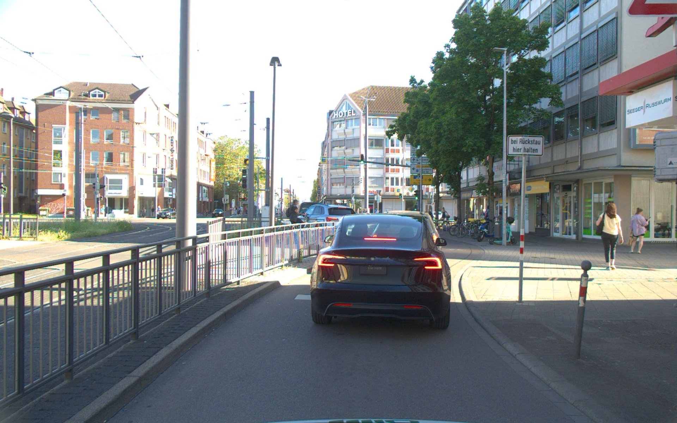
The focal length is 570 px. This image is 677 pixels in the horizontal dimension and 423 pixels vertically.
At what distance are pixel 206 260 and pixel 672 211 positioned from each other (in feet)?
78.9

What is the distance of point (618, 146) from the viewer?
1017 inches

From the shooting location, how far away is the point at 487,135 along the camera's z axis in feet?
95.2

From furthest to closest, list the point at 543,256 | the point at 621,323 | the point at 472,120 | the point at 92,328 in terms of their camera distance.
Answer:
the point at 472,120
the point at 543,256
the point at 621,323
the point at 92,328

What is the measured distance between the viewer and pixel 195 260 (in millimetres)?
8086

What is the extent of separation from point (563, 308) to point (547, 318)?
0.88 m

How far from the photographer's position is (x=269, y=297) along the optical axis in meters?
9.73

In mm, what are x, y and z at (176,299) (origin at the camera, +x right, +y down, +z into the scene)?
(-2118, 1100, 7178)

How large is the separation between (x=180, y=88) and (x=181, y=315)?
158 inches

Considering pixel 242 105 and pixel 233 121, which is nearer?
pixel 242 105

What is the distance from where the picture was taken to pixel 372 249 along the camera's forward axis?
22.6 feet

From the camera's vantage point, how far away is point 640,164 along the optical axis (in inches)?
1007

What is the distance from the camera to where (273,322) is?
769cm

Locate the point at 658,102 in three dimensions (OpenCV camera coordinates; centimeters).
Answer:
(470, -150, 851)

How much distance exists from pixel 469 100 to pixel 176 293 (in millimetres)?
22722

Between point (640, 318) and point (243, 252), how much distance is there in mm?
6473

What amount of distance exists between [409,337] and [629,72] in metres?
5.34

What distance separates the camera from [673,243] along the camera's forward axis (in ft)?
82.1

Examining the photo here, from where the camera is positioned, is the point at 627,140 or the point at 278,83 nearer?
the point at 278,83

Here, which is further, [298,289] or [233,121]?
[233,121]

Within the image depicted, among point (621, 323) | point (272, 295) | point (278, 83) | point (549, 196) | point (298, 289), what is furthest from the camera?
point (549, 196)

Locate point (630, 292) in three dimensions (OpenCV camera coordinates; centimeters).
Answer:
(533, 149, 1057)

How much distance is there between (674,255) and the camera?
2076cm
